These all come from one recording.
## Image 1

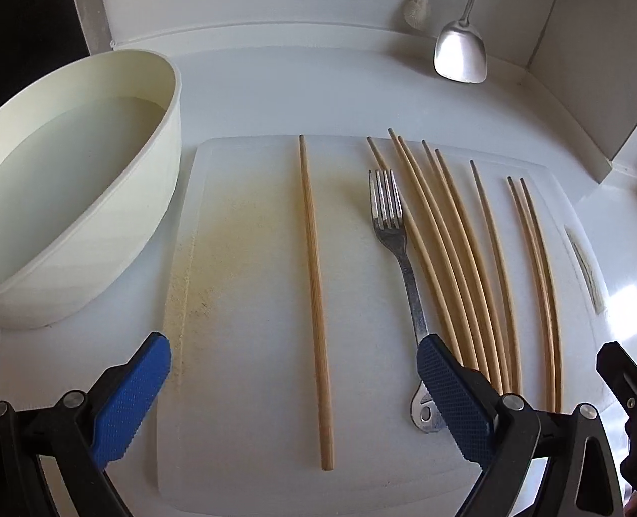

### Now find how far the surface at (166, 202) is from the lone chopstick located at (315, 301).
12.5 cm.

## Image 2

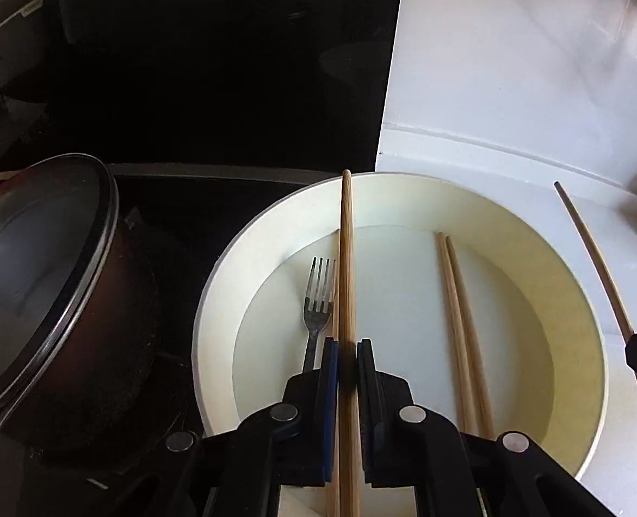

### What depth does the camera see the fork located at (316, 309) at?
25.8 cm.

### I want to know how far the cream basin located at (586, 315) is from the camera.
19.7 cm.

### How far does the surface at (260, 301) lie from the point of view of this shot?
26.3 cm.

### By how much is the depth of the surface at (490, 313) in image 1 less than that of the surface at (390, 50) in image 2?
7.5 cm.

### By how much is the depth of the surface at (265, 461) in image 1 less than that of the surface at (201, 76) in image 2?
16.9 cm.

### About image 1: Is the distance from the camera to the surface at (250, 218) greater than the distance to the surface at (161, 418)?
Yep.

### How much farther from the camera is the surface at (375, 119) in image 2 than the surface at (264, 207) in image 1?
10.8 cm.

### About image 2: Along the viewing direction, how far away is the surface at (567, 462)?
14.2 cm.

